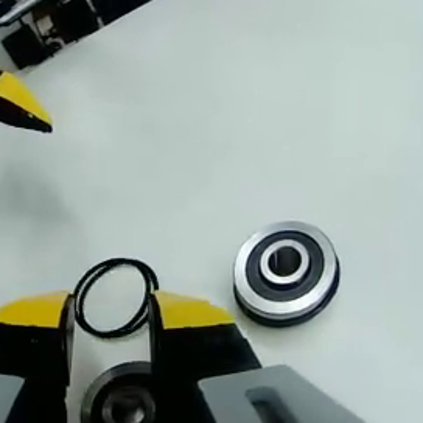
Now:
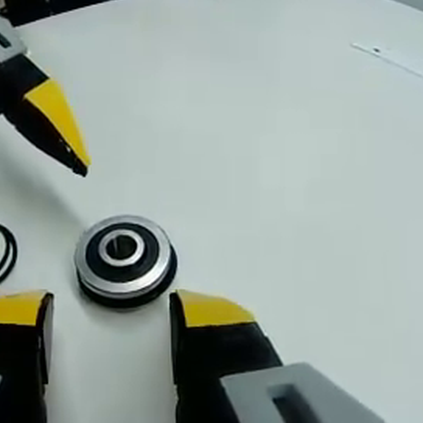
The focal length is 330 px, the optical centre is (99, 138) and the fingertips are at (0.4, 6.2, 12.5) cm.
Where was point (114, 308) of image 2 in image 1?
[279, 328]
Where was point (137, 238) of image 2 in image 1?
[299, 248]
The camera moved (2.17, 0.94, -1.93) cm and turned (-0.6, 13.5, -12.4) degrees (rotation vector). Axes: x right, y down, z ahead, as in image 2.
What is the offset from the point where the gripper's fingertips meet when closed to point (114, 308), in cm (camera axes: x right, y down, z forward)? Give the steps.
Same point in image 1: (279, 328)
Lens distortion: too large to triangulate
Depth ≈ 13.0 cm
Right of the camera ≈ 0.6 cm
Down from the camera ≈ 7.4 cm
From the fingertips = (right, down, depth) − fingertips = (0.6, 7.4, 13.0) − (0.4, 6.2, 12.5) = (0.2, 1.2, 0.5) cm
If I closed now, would that point be between the fingertips? maybe
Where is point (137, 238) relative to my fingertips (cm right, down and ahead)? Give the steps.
Same point in image 1: (299, 248)
Lens distortion: too large to triangulate
Depth ≈ 13.6 cm
Right of the camera ≈ 1.6 cm
Down from the camera ≈ 4.3 cm
From the fingertips = (right, down, depth) − fingertips = (1.6, 4.3, 13.6) − (0.4, 6.2, 12.5) = (1.2, -1.9, 1.1) cm
If I closed now, would that point be between the fingertips? no
